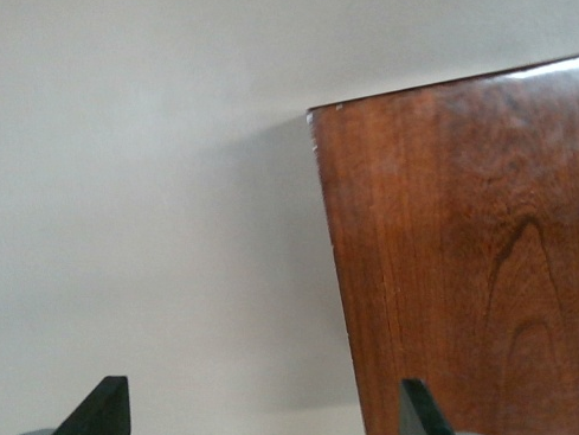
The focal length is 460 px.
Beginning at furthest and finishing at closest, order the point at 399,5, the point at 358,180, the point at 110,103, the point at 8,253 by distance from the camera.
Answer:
1. the point at 8,253
2. the point at 110,103
3. the point at 399,5
4. the point at 358,180

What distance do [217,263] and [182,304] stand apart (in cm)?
7.9

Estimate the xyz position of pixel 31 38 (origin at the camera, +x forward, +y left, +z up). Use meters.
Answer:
(0.583, 0.326, 0.226)

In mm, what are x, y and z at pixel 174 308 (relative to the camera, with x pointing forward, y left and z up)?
(643, 161, -128)

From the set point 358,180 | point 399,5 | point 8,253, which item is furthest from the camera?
point 8,253

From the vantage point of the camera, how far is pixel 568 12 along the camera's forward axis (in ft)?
1.702

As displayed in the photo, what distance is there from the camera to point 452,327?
1.272ft

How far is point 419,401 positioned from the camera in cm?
13.2

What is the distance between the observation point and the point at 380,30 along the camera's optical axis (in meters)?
0.541

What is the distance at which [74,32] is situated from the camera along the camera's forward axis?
577 millimetres

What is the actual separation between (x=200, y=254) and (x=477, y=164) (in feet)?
1.272

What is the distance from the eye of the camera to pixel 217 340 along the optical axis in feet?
2.124

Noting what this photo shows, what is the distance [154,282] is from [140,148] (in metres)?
0.184

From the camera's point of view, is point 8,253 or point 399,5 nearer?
point 399,5

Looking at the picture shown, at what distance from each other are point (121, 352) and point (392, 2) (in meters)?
0.592

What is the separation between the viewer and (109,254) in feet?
2.085

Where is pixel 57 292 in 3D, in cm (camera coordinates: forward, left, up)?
(65.6, 33.4, -10.7)

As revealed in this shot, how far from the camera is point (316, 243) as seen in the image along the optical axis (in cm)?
60.4

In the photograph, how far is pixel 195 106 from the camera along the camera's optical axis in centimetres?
58.1

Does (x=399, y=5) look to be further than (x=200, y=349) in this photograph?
No

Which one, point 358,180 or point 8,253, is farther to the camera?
point 8,253

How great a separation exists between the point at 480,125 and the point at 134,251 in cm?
47.1

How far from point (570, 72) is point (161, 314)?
55.4cm
